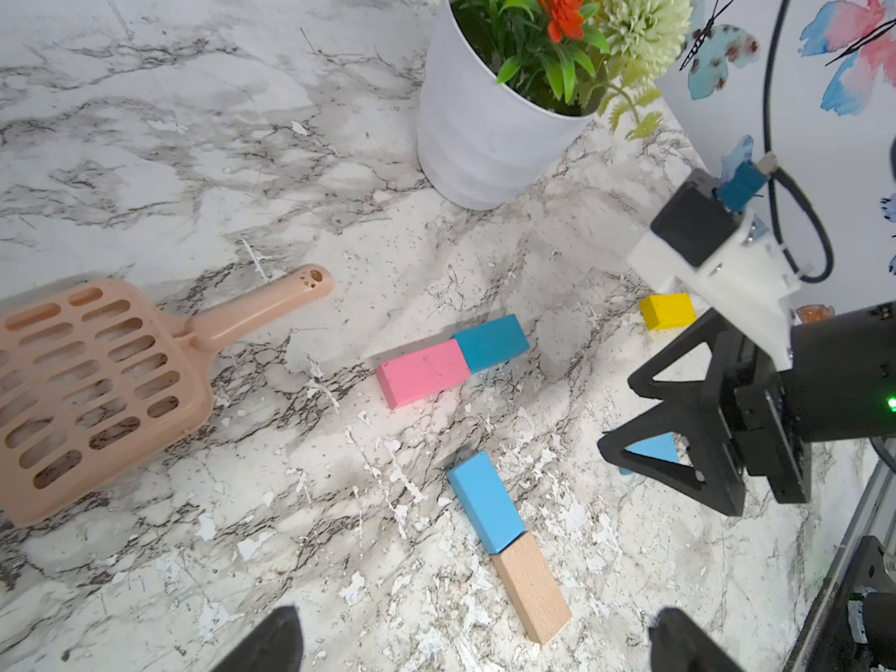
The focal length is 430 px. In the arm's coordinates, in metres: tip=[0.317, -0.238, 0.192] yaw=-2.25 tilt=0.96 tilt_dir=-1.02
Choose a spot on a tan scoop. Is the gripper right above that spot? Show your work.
Tan scoop: at (77, 386)
Going straight down, the gripper lands at: (337, 597)
Offset right in the picture ≈ -0.136 m
Offset up in the picture ≈ 0.088 m
Picture right, in the arm's axes = (cos(yaw), sin(yaw)) = (cos(-2.25), sin(-2.25)) = (-0.628, -0.778)
Picture up, in the arm's axes = (-sin(yaw), cos(yaw)) = (0.778, -0.628)
Move = offset right · picture right + offset up · picture up = -0.136 · (-0.628, -0.778) + 0.088 · (0.778, -0.628) = (0.154, 0.051) m
Goal = tip + move = (0.317, -0.238) + (0.154, 0.051) = (0.471, -0.187) m
Length of the move = √(0.154² + 0.051²) = 0.162 m
Lined up (within 0.02 m)? 0.162 ≥ 0.02, so no
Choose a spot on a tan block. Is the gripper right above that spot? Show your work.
Tan block: at (521, 562)
Going straight down, the gripper lands at: (337, 597)
Offset right in the picture ≈ 0.112 m
Offset up in the picture ≈ 0.019 m
Picture right, in the arm's axes = (cos(yaw), sin(yaw)) = (cos(-2.25), sin(-2.25)) = (-0.628, -0.778)
Picture up, in the arm's axes = (-sin(yaw), cos(yaw)) = (0.778, -0.628)
Move = offset right · picture right + offset up · picture up = 0.112 · (-0.628, -0.778) + 0.019 · (0.778, -0.628) = (-0.056, -0.099) m
Goal = tip + move = (0.317, -0.238) + (-0.056, -0.099) = (0.261, -0.337) m
Length of the move = √((-0.056)² + (-0.099)²) = 0.114 m
Lined up (within 0.02 m)? 0.114 ≥ 0.02, so no
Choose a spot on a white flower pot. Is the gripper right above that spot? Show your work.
White flower pot: at (491, 139)
Going straight down, the gripper lands at: (337, 597)
Offset right in the picture ≈ 0.056 m
Offset up in the picture ≈ 0.270 m
Picture right, in the arm's axes = (cos(yaw), sin(yaw)) = (cos(-2.25), sin(-2.25)) = (-0.628, -0.778)
Picture up, in the arm's axes = (-sin(yaw), cos(yaw)) = (0.778, -0.628)
Move = offset right · picture right + offset up · picture up = 0.056 · (-0.628, -0.778) + 0.270 · (0.778, -0.628) = (0.175, -0.213) m
Goal = tip + move = (0.317, -0.238) + (0.175, -0.213) = (0.492, -0.451) m
Length of the move = √(0.175² + (-0.213)²) = 0.276 m
Lined up (within 0.02 m)? 0.276 ≥ 0.02, so no
